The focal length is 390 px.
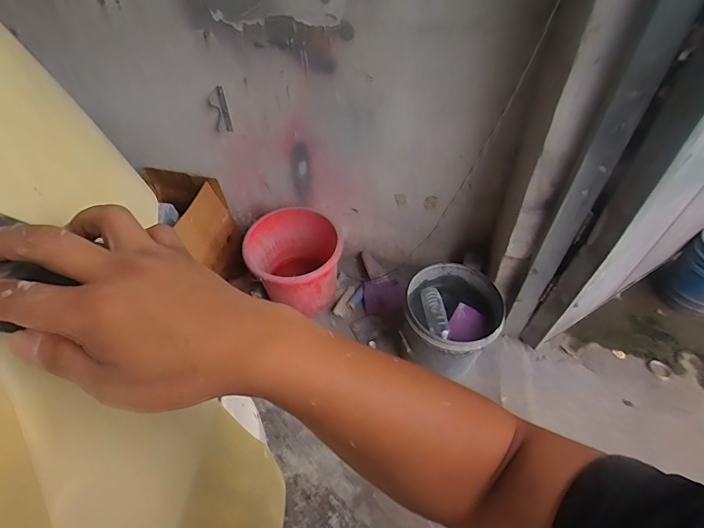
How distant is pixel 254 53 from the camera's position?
4.064 feet

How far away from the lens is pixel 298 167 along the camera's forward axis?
153.5 centimetres

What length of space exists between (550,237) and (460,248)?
1.552 feet

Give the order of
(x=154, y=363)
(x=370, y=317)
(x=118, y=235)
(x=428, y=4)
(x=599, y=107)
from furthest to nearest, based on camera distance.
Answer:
(x=370, y=317)
(x=428, y=4)
(x=599, y=107)
(x=118, y=235)
(x=154, y=363)

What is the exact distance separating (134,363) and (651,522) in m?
0.269

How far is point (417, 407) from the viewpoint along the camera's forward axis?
252 mm

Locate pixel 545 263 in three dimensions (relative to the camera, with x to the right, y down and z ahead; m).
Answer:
(0.619, -0.003, 1.264)

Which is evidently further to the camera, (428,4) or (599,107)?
(428,4)

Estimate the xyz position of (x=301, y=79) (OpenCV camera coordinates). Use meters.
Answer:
(-0.164, -0.592, 1.270)

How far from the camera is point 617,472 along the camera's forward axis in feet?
0.749

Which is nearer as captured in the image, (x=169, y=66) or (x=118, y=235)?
(x=118, y=235)

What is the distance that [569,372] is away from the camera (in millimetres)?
1577

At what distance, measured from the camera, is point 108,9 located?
121.5cm

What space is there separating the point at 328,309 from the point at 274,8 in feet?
3.552

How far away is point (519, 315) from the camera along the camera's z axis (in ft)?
4.858

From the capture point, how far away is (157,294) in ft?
0.651

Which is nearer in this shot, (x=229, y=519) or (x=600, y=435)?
(x=229, y=519)

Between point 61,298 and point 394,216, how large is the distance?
1491mm

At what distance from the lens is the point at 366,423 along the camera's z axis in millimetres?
232

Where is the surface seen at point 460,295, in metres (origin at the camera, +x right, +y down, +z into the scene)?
(0.379, 0.111, 1.384)

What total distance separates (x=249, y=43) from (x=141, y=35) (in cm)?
36.6

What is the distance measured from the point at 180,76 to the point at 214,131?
202 millimetres

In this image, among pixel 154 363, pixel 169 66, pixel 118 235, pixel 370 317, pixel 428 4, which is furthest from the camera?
pixel 370 317
